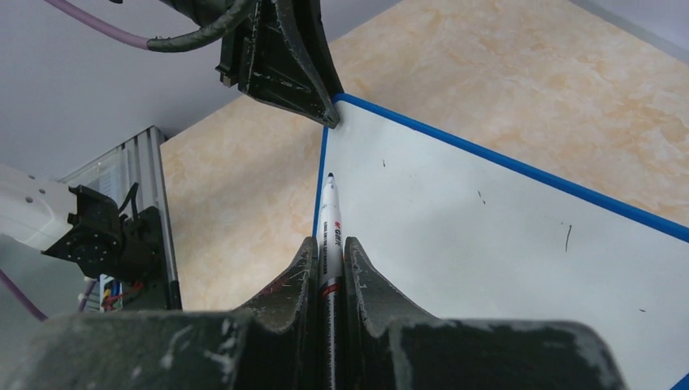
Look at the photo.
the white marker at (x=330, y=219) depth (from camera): 15.7 centimeters.
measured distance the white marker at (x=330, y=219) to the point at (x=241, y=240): 37.1 centimeters.
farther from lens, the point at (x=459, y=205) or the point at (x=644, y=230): The point at (x=459, y=205).
